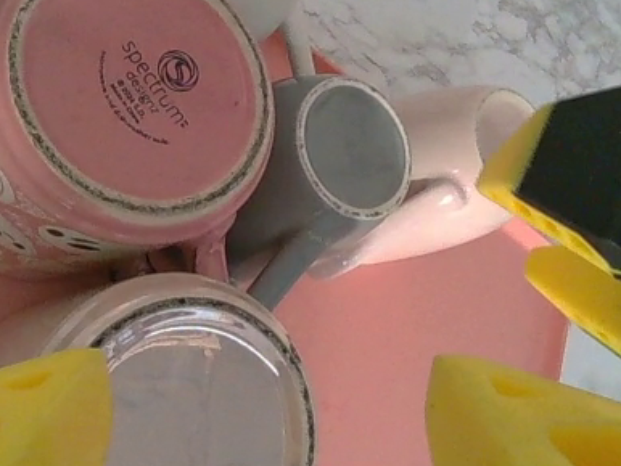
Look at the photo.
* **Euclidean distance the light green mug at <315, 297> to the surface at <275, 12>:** No light green mug in this image
